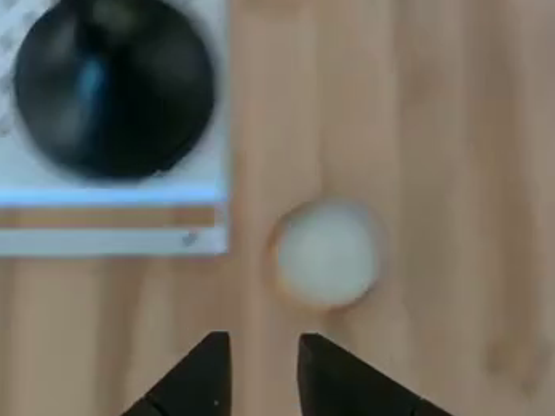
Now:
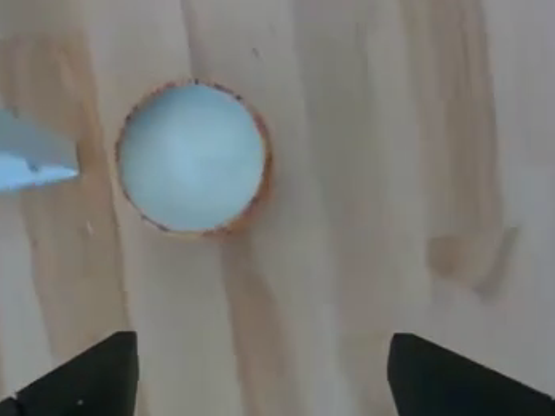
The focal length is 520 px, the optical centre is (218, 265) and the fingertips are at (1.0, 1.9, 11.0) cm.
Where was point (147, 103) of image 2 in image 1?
[300, 213]
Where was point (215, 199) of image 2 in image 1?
[338, 286]
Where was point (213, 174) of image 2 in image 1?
[338, 267]
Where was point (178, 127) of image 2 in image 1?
[318, 233]
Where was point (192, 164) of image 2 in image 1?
[325, 258]
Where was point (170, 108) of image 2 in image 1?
[314, 217]
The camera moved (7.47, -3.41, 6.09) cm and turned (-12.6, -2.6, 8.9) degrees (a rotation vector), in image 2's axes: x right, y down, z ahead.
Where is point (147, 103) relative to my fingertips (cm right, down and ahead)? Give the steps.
Same point in image 1: (300, 213)
Lens distortion: small
Without the rotation = (300, 213) rotated by (12.6, 2.6, -8.9) degrees = (310, 77)
Parallax in x = 310 - 147 = 163 px
Pixels from centre = 310 - 218 = 92 px
Depth = (focal length × move right - pixels from centre × move ahead) / parallax = (520 × 7.47 - 92 × 6.09) / 163 = (3884.4 - 560.28) / 163 = 3324.12 / 163 = 20.4 cm
Right of the camera = (x - centre x) × depth / focal length = (147 - 218) × 20.4 / 520 = -2.8 cm
Down from the camera = (y - centre y) × depth / focal length = (103 - 265) × 20.4 / 520 = -6.4 cm
Offset = (right, down, depth) - fingertips = (-2.8, -6.4, 20.4) - (1.0, 1.9, 11.0) = (-3.8, -8.3, 9.4) cm
Is that point where the fingertips would close? no
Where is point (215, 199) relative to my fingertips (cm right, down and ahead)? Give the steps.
Same point in image 1: (338, 286)
Lens distortion: small
Without the rotation = (338, 286) rotated by (12.6, 2.6, -8.9) degrees = (359, 149)
Parallax in x = 359 - 215 = 144 px
Pixels from centre = 359 - 218 = 141 px
Depth = (focal length × move right - pixels from centre × move ahead) / parallax = (520 × 7.47 - 141 × 6.09) / 144 = (3884.4 - 858.69) / 144 = 3025.71 / 144 = 21.0 cm
Right of the camera = (x - centre x) × depth / focal length = (215 - 218) × 21.0 / 520 = -0.1 cm
Down from the camera = (y - centre y) × depth / focal length = (199 - 265) × 21.0 / 520 = -2.7 cm
Offset = (right, down, depth) - fingertips = (-0.1, -2.7, 21.0) - (1.0, 1.9, 11.0) = (-1.1, -4.6, 10.0) cm
Is that point where the fingertips would close? no
